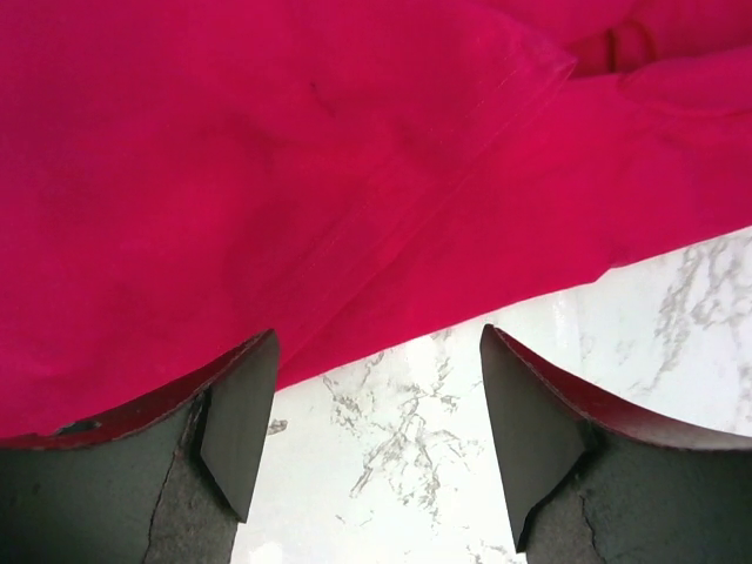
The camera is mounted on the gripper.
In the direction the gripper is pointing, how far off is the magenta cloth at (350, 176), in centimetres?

8.2 centimetres.

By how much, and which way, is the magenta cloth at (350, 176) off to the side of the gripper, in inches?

0.5 inches left.

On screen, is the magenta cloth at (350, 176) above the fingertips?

Yes.

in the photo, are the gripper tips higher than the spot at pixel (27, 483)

Yes.

